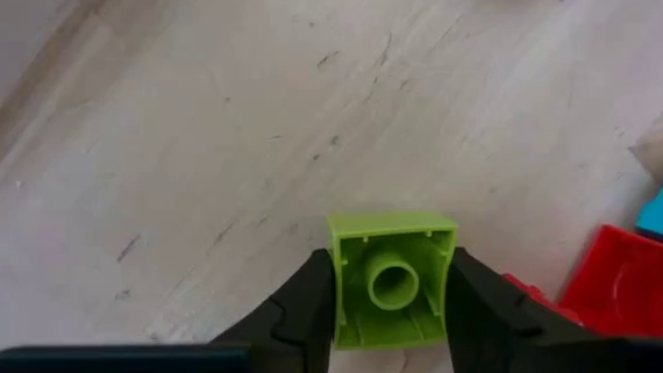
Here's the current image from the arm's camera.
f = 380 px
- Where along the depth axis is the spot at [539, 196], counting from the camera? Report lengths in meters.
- 0.118 m
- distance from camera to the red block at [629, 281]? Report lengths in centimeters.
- 10.8 cm
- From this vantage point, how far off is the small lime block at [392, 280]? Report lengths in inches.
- 3.9 in
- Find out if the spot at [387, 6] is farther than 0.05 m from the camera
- Yes
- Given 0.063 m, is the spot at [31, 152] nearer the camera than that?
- No
